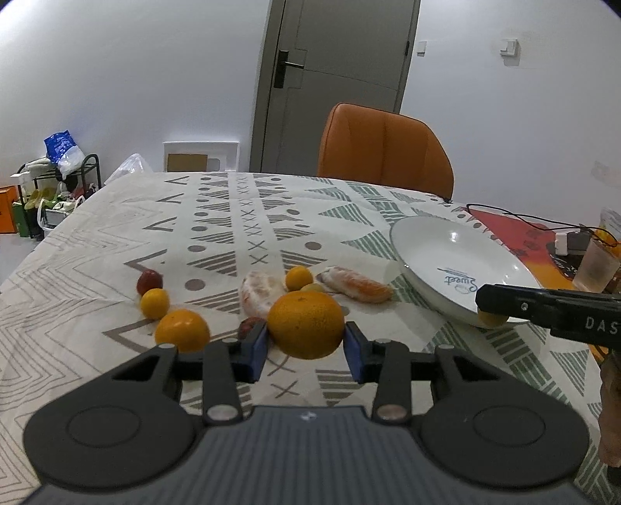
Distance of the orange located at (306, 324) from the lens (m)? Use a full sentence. The orange located at (306, 324) appears at a camera distance of 0.134 metres.
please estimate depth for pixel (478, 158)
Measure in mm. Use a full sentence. Pixel (478, 158) lies at roughly 1033 millimetres from the camera.
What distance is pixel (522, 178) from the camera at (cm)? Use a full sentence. The distance between the lens and pixel (522, 178) is 81.7 centimetres.
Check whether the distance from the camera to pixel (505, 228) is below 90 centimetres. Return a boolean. true
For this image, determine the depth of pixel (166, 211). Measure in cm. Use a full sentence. Pixel (166, 211) has a depth from the camera of 34.5 centimetres.
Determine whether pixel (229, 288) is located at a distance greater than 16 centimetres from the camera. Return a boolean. true
